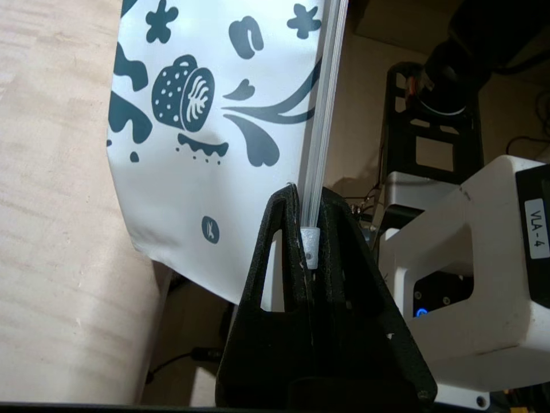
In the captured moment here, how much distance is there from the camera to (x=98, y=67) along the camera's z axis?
0.28 m

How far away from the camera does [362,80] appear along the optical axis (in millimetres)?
1366

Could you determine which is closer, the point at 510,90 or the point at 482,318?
the point at 482,318

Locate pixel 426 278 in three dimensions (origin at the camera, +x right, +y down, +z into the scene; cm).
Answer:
(19.2, 9.2, 47.2)

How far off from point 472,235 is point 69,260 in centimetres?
28.4

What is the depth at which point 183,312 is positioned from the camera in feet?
3.06

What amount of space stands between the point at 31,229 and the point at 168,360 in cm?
74.5

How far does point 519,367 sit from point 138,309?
0.26 metres

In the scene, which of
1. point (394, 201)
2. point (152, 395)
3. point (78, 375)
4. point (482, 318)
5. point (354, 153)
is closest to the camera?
point (78, 375)

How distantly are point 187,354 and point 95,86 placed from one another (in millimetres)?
743

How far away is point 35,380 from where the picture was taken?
0.628 feet

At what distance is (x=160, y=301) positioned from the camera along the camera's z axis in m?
0.24

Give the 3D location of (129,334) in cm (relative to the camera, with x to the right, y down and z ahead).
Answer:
(-8.6, 7.6, 21.8)

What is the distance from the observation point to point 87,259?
8.70 inches

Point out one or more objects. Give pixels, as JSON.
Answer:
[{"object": "white slider", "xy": [311, 246]}]

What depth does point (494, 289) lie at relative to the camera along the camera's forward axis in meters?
0.25

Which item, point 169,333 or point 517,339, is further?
point 169,333

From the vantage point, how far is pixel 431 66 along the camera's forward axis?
52.4 cm
